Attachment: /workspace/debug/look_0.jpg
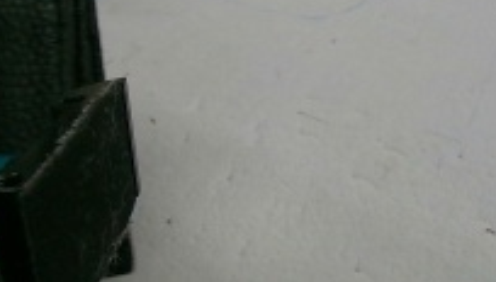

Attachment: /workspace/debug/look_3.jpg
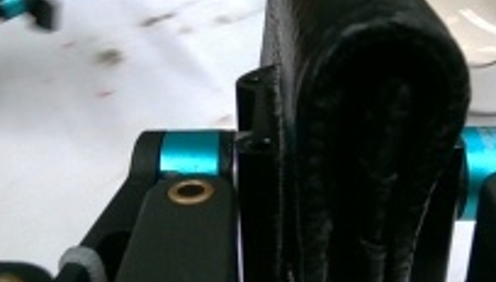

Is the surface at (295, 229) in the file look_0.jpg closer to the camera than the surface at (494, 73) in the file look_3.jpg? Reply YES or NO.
YES
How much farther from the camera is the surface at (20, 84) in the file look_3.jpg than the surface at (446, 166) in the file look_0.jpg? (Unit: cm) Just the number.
27.7
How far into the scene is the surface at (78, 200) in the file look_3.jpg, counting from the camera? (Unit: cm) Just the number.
35.8
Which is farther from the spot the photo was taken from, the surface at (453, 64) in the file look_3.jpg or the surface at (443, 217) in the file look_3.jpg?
surface at (443, 217) in the file look_3.jpg
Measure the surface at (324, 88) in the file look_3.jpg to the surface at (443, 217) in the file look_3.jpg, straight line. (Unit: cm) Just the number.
4.3
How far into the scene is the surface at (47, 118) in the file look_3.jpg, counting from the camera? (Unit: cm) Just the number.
42.8
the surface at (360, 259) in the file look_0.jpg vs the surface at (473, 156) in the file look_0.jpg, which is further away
surface at (473, 156) in the file look_0.jpg
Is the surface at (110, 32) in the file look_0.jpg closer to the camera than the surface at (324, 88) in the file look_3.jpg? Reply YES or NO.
NO
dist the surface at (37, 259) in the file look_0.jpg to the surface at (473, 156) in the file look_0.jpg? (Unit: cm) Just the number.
16.5
